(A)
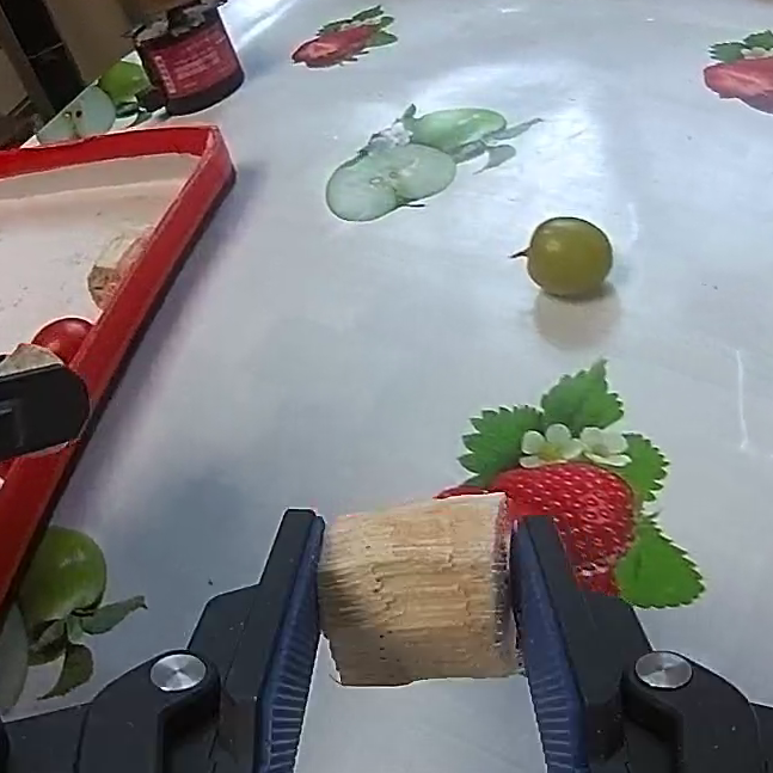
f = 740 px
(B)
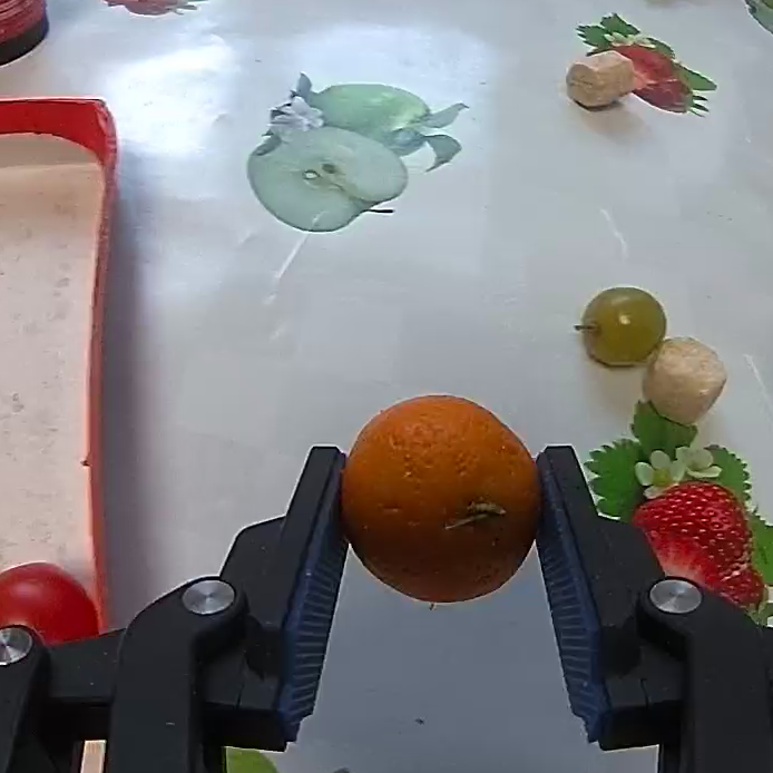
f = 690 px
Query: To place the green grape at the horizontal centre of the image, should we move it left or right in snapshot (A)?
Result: left
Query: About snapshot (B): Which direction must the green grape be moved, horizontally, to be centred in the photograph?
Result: left
